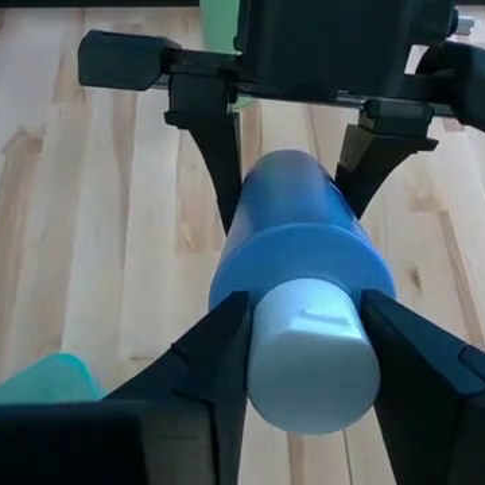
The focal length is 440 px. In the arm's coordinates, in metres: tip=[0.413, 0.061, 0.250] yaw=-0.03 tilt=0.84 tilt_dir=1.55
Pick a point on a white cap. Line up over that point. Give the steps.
White cap: at (307, 357)
Going straight down, the gripper lands at: (315, 312)
Gap right in the image: about -0.003 m
Gap up in the image: about -0.014 m
Image right, in the arm's axes = (cos(yaw), sin(yaw)) = (cos(-0.03), sin(-0.03)) = (1.000, -0.030)
Image up, in the arm's axes = (-sin(yaw), cos(yaw)) = (0.030, 1.000)
Move = gap right * image right + gap up * image up = -0.003 * (1.000, -0.030) + (-0.014) * (0.030, 1.000) = (-0.003, -0.014) m
New position = tip + move = (0.413, 0.061) + (-0.003, -0.014) = (0.410, 0.047) m
Distance to move = sqrt((-0.003)^2 + (-0.014)^2) = 0.014 m
Already lined up (within 0.02 m)? 0.014 < 0.02, so yes
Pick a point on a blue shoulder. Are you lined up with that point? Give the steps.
Blue shoulder: at (295, 275)
Going straight down, the gripper lands at: (315, 312)
Gap right in the image: about -0.004 m
Gap up in the image: about 0.009 m
Image right, in the arm's axes = (cos(yaw), sin(yaw)) = (cos(-0.03), sin(-0.03)) = (1.000, -0.030)
Image up, in the arm's axes = (-sin(yaw), cos(yaw)) = (0.030, 1.000)
Move = gap right * image right + gap up * image up = -0.004 * (1.000, -0.030) + 0.009 * (0.030, 1.000) = (-0.004, 0.009) m
New position = tip + move = (0.413, 0.061) + (-0.004, 0.009) = (0.409, 0.070) m
Distance to move = sqrt((-0.004)^2 + 0.009^2) = 0.010 m
Lined up (within 0.02 m)? 0.010 < 0.02, so yes
